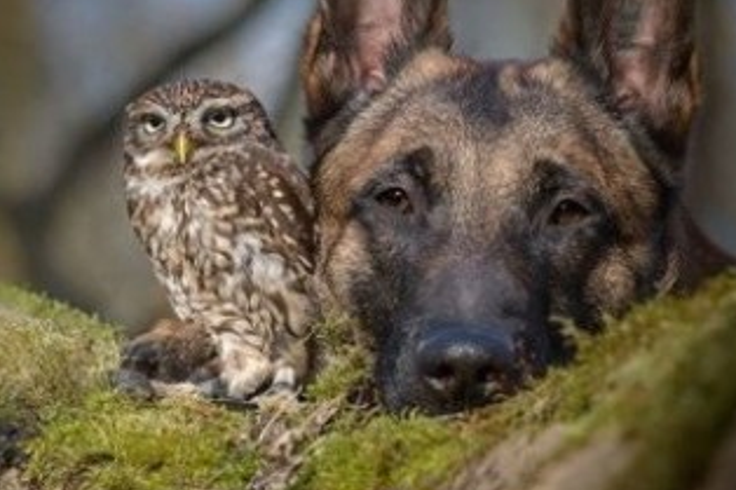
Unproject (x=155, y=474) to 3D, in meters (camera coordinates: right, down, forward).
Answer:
(-0.53, 0.58, 3.96)

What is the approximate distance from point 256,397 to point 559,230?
1050 mm

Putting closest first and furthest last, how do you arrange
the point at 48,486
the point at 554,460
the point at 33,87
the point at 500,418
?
the point at 554,460 < the point at 500,418 < the point at 48,486 < the point at 33,87

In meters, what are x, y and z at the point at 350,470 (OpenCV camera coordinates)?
(-0.04, 0.51, 3.60)

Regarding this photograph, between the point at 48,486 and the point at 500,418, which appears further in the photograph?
the point at 48,486

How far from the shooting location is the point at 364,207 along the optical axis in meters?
4.99

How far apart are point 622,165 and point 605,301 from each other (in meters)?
0.50

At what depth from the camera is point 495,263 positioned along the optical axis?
4512 millimetres

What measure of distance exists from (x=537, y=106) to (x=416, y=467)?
1917mm

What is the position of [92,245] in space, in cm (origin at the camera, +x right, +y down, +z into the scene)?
(-243, 0, 1392)

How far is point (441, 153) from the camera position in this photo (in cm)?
486

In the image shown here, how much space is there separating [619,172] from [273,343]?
125 centimetres

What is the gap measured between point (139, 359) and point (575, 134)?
5.06 feet

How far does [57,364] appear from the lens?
4860 mm

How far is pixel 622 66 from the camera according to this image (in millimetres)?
5310

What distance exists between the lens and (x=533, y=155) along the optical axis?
15.9 feet

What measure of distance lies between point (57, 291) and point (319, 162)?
876cm

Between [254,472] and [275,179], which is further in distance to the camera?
[275,179]

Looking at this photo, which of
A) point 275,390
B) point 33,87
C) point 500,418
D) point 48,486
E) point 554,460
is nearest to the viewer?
point 554,460

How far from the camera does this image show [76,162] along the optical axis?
14192mm

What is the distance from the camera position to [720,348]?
8.24 ft

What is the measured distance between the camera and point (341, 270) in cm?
508
